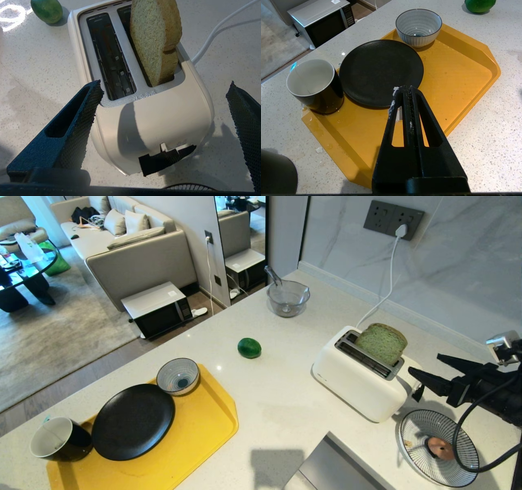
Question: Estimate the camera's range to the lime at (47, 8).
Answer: 42.9 centimeters.

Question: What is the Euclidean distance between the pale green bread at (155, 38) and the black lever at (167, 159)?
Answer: 11.3 centimeters.

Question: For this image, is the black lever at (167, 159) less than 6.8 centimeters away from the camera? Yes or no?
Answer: No.

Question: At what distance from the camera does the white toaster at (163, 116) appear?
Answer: 16.4 centimeters.

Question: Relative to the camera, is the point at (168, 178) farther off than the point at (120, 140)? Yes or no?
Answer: Yes.

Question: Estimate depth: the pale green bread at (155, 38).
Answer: 16.4 centimeters.

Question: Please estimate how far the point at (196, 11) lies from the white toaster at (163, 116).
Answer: 38.7 centimeters.

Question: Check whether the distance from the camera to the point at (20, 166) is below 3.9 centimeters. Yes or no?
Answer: No.

